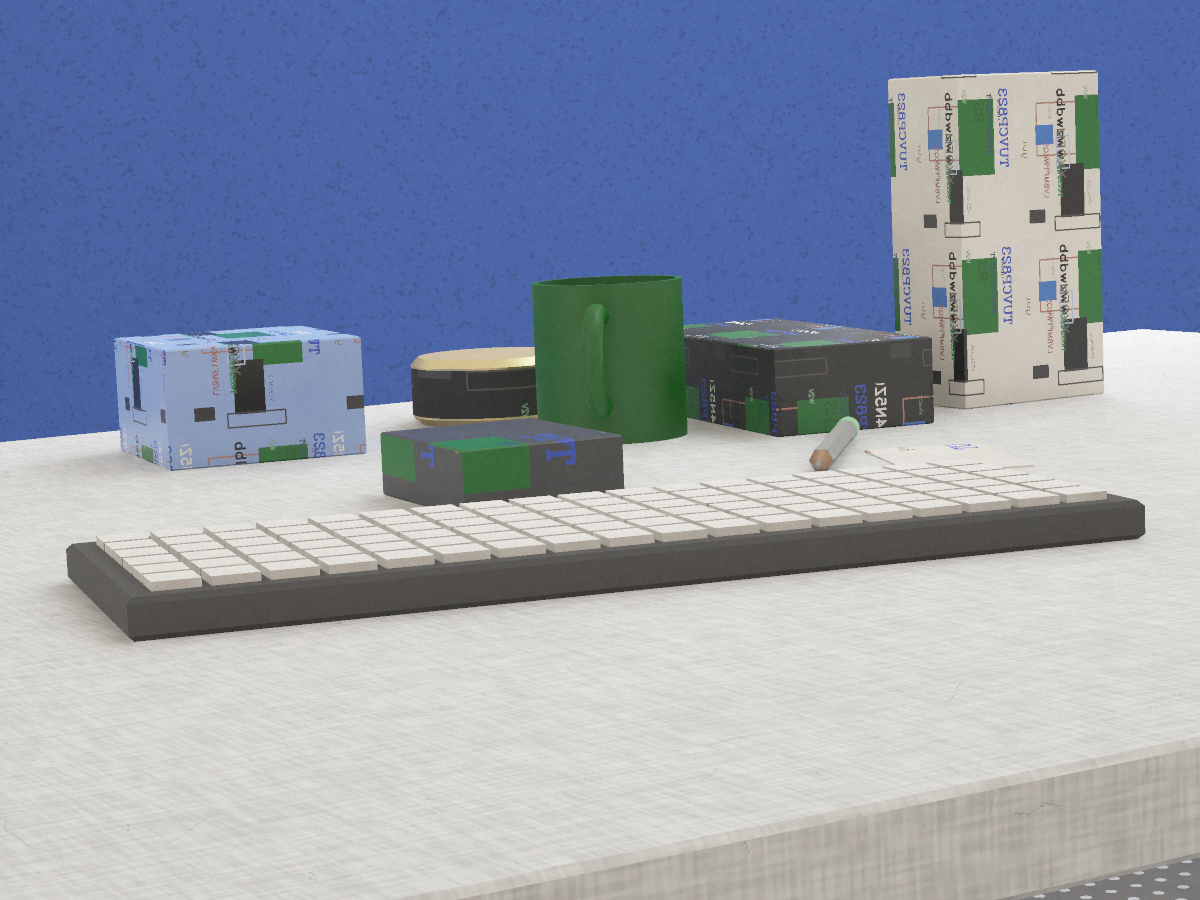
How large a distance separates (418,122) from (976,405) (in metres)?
3.556

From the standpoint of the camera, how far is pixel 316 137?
190.15 inches

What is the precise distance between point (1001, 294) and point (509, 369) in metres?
0.256

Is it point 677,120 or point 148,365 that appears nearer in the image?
point 148,365

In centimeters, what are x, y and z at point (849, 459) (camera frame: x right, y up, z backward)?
(11.1, -0.4, -120.0)

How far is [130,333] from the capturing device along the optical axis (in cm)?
482.1

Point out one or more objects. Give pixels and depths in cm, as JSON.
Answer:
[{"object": "mug", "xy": [612, 355], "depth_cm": 128.7}, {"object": "pencil", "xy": [834, 444], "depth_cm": 118.1}]

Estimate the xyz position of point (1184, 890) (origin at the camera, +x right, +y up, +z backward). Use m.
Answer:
(0.809, -0.609, -3.717)

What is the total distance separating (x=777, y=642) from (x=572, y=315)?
519 mm

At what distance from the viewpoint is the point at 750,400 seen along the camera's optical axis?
4.326ft

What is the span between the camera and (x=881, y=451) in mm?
1216

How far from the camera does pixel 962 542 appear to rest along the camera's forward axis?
92.2 centimetres

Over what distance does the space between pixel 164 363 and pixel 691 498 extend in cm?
37.2

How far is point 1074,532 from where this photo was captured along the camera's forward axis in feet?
3.072

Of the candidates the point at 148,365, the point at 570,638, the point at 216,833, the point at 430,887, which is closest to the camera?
the point at 430,887

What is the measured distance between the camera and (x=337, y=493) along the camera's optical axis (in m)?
1.159

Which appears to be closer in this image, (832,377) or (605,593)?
(605,593)

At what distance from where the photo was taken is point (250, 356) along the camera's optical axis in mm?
1272
